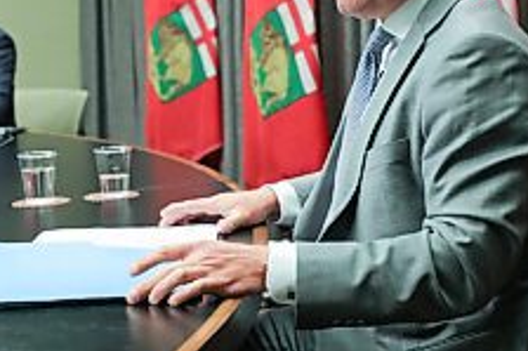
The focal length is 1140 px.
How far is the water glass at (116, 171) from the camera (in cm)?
216.0
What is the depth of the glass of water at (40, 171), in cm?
206.6
